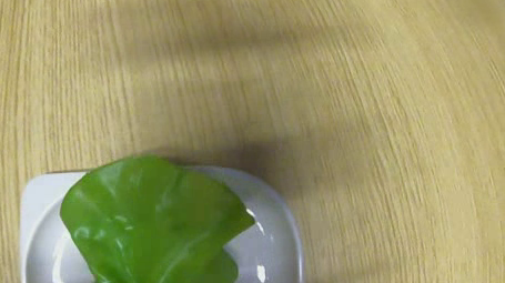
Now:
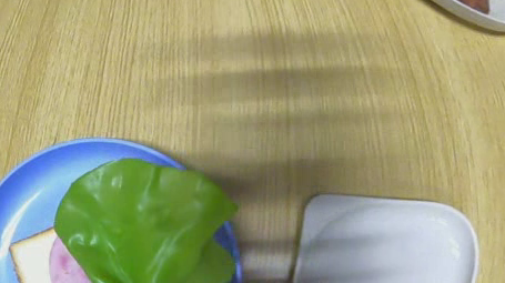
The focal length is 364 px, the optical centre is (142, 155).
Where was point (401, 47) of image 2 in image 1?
out of view
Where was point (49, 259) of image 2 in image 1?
out of view
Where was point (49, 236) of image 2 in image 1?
out of view
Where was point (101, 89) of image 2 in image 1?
out of view
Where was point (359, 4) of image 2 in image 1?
out of view
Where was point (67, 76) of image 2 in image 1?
out of view
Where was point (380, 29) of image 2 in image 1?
out of view
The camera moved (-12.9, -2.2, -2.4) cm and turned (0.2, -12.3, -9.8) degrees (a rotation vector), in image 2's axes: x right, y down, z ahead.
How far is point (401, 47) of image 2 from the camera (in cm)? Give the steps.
In image 1: out of view, so can't triangulate
Estimated depth ≈ 23.5 cm
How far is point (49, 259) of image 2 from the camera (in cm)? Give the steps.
In image 1: out of view, so can't triangulate
Estimated depth ≈ 24.4 cm
